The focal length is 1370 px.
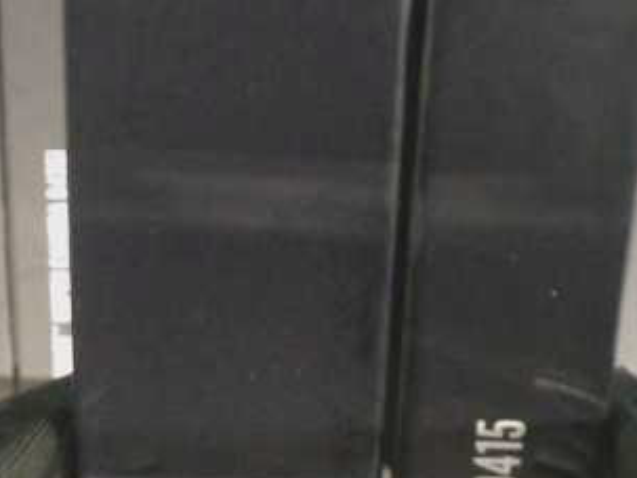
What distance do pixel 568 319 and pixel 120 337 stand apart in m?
0.041

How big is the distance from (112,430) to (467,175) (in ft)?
0.134

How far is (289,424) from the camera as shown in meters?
0.127

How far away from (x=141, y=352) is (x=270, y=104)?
0.026m

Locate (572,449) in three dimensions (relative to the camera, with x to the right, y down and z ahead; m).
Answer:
(0.024, 0.020, 0.129)

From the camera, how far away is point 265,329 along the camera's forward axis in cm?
12.4

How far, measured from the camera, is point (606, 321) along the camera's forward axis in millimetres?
125

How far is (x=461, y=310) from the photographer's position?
124 millimetres

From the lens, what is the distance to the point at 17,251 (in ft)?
0.982

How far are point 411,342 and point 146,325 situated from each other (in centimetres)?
2.4

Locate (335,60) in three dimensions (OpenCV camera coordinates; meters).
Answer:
(0.001, -0.015, 0.117)

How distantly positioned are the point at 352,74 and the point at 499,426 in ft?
0.119

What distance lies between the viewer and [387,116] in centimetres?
11.8

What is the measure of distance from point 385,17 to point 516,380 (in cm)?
3.6

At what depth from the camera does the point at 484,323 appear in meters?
0.125

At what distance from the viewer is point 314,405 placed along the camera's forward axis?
0.416 ft

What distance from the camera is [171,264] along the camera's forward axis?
4.83 inches

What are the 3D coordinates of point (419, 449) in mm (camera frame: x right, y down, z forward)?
(10, 20, 129)
